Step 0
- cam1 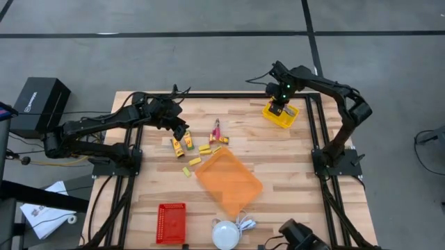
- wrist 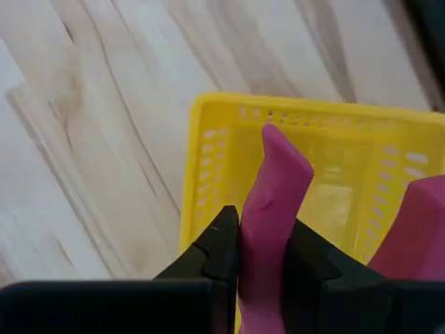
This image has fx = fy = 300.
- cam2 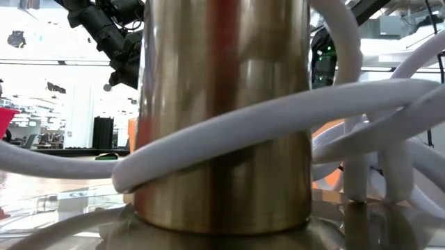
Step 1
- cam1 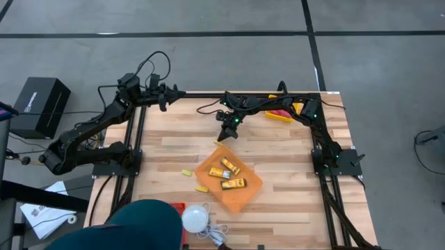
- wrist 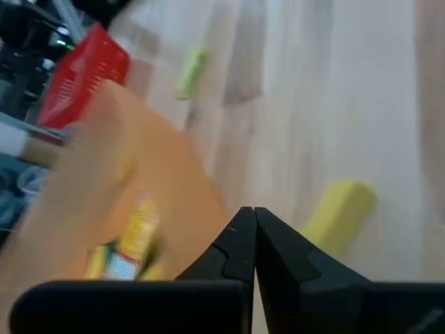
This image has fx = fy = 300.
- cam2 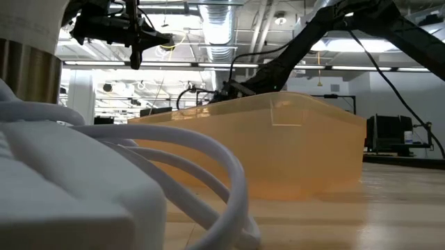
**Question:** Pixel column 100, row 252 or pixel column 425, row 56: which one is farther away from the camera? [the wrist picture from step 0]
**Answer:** pixel column 100, row 252

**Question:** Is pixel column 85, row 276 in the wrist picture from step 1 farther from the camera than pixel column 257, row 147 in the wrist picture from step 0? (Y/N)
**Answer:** Y

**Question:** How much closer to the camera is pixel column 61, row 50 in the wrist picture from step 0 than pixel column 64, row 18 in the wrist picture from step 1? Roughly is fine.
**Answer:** 331 mm

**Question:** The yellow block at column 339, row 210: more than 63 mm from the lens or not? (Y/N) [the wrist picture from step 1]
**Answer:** Y

